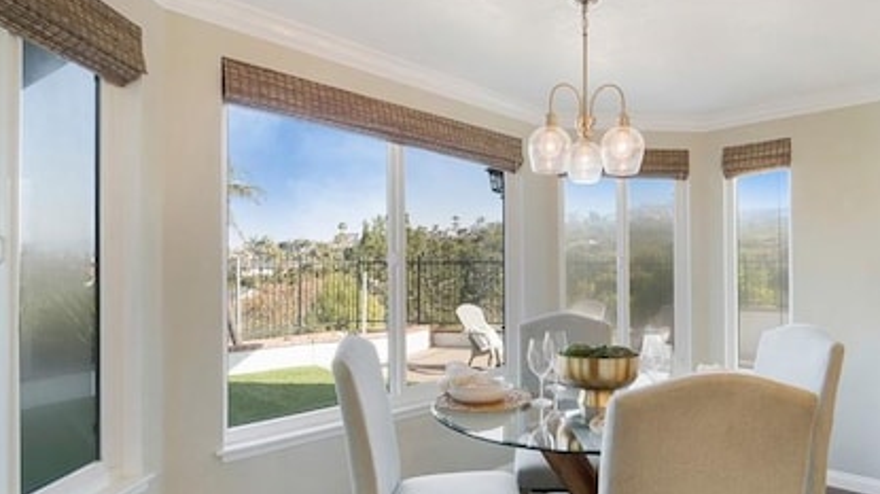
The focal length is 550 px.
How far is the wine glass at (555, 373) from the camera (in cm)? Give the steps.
Edge pixels: (559, 330), (555, 407)
Real size ~ 30.5 cm
Size in pixels = sqrt((559 - 555)**2 + (407 - 330)**2) = 77 px
Depth = focal length * real size / size in pixels = 550 * 30.5 / 77 = 217.9 cm
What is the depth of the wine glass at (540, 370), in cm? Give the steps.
Edge pixels: (545, 332), (539, 400)
Real size ~ 27.9 cm
Size in pixels = sqrt((545 - 539)**2 + (400 - 332)**2) = 68 px
Depth = focal length * real size / size in pixels = 550 * 27.9 / 68 = 225.7 cm
